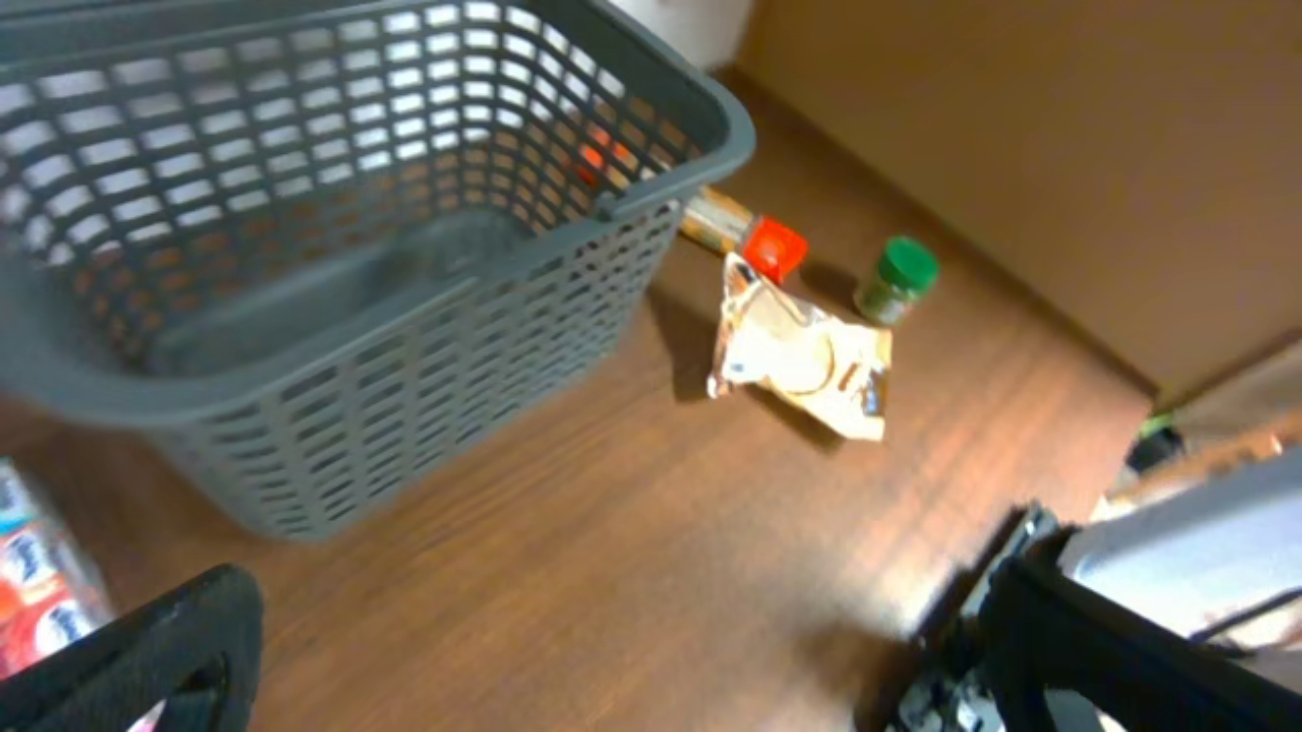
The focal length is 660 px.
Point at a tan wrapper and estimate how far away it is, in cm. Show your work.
Location: (788, 348)
Edges: (720, 324), (886, 374)
Size in the image = √((886 - 720)² + (374 - 324)²) = 173 px
Physical size ≈ 18.8 cm
Depth = focal length · physical size / size in the image = 660 · 18.8 / 173 = 71.7 cm
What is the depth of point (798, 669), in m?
0.530
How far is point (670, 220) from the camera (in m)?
0.463
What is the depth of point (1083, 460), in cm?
75.4
